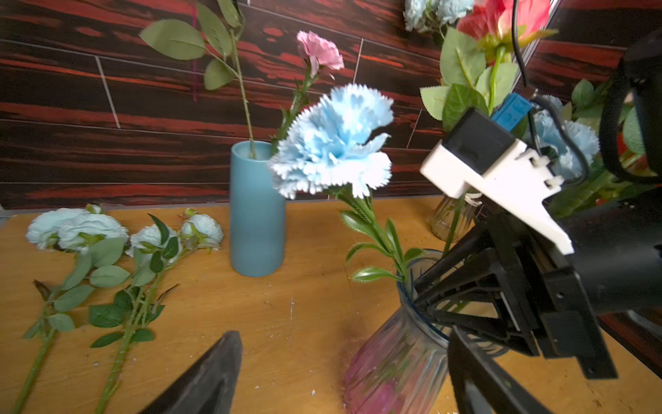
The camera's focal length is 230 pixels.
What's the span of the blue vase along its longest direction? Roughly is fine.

22 centimeters

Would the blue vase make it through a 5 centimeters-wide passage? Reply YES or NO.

NO

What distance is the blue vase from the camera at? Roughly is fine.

35 centimeters

